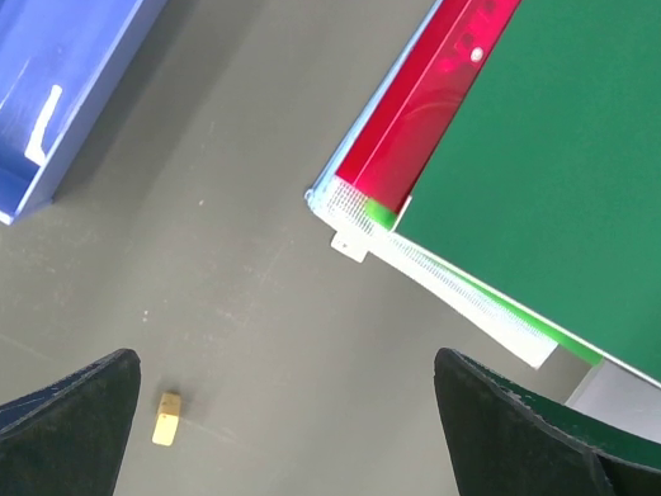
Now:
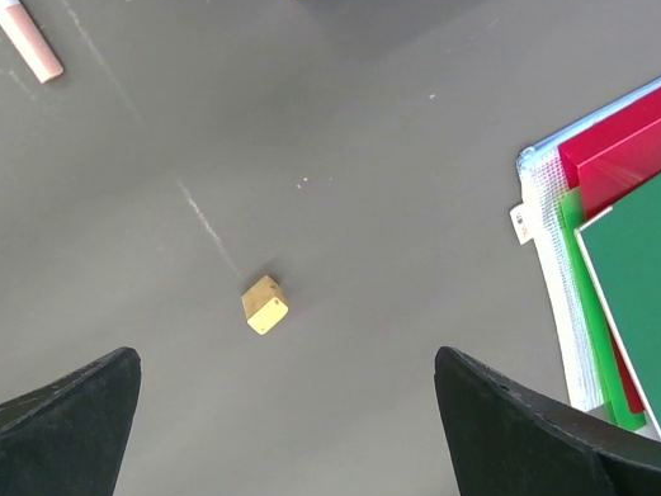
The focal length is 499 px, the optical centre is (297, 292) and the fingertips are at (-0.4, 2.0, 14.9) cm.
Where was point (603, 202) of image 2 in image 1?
[402, 196]
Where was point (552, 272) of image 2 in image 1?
[408, 265]
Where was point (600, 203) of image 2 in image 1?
[400, 198]
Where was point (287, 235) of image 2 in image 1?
[160, 357]
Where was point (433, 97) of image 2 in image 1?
[202, 203]
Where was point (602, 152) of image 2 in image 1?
[368, 161]
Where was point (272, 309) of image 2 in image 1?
[165, 423]
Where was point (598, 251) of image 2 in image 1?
[425, 236]
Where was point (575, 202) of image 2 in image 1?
[379, 208]
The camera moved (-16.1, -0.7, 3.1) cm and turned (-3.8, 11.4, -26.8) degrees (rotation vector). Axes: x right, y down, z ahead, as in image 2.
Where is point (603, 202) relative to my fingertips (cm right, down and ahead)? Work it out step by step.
Match in image 1: (402, 196)
Lens distortion: small
Without the rotation = (402, 196) rotated by (3.8, -11.4, 26.8) degrees = (344, 200)
Parallax in x = 344 − 603 = -259 px
Pixels from centre = 344 − 297 = 47 px
Depth = (focal length × move right − pixels from centre × move ahead) / parallax = (499 × (-16.1) − 47 × 3.1) / (-259) = (-8033.9 − 145.7) / (-259) = -8179.6 / (-259) = 31.6 cm
Right of the camera ≈ 19.6 cm
Down from the camera ≈ -5.8 cm
From the fingertips = (right, down, depth) − fingertips = (19.6, -5.8, 31.6) − (-0.4, 2.0, 14.9) = (20.0, -7.8, 16.7) cm
Between the fingers? no
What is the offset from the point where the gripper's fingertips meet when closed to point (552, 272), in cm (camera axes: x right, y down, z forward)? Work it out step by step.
Match in image 1: (408, 265)
Lens distortion: small
Without the rotation = (408, 265) rotated by (3.8, -11.4, 26.8) degrees = (318, 263)
Parallax in x = 318 − 552 = -234 px
Pixels from centre = 318 − 297 = 21 px
Depth = (focal length × move right − pixels from centre × move ahead) / parallax = (499 × (-16.1) − 21 × 3.1) / (-234) = (-8033.9 − 65.1) / (-234) = -8099 / (-234) = 34.6 cm
Right of the camera = (x − centre x) × depth / focal length = (552 − 297) × 34.6 / 499 = 17.7 cm
Down from the camera = (y − centre y) × depth / focal length = (272 − 292) × 34.6 / 499 = -1.4 cm
From the fingertips = (right, down, depth) − fingertips = (17.7, -1.4, 34.6) − (-0.4, 2.0, 14.9) = (18.1, -3.4, 19.7) cm
Between the fingers? no
